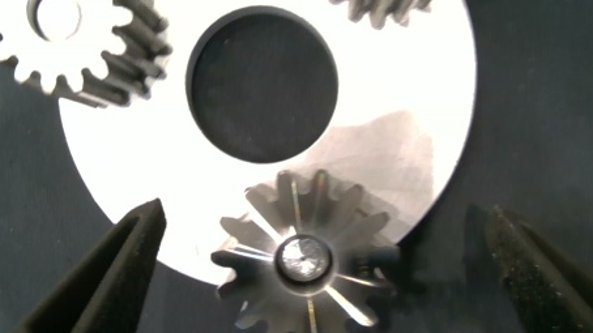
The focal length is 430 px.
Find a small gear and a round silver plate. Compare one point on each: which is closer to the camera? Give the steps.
Small gear: at (84, 46), depth ≈ 11.3 cm
Round silver plate: at (388, 148), depth ≈ 14.3 cm
Depths: 11.3 < 14.3
Closer to the camera: small gear
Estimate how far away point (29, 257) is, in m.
0.158
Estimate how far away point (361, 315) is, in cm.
10.7
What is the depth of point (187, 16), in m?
0.138
